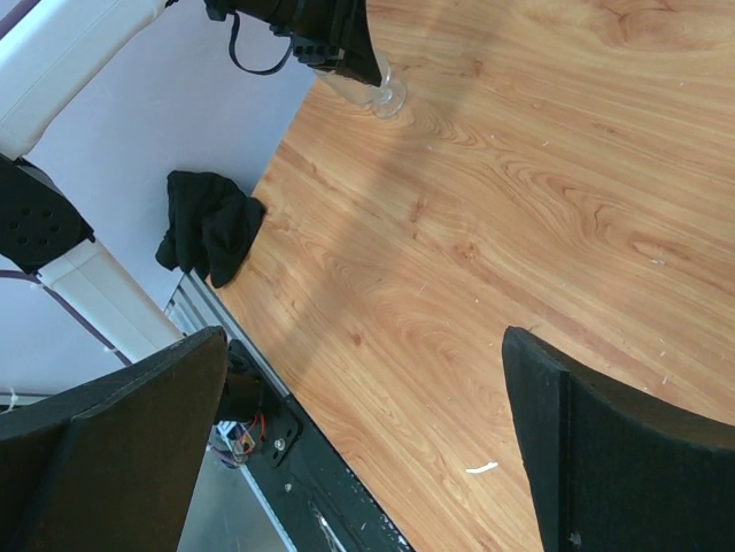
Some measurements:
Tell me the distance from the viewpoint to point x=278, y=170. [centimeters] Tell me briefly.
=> The z-distance from the camera to point x=278, y=170 is 77.7 cm.
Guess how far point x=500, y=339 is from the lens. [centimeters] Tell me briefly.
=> The distance between the lens and point x=500, y=339 is 47.7 cm.
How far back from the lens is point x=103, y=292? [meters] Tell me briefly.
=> Point x=103, y=292 is at a depth of 0.461 m.
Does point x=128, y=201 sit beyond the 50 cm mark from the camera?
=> yes
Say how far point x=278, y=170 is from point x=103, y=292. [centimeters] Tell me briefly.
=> The distance separating point x=278, y=170 and point x=103, y=292 is roughly 37.9 cm.
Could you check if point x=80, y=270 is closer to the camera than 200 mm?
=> no
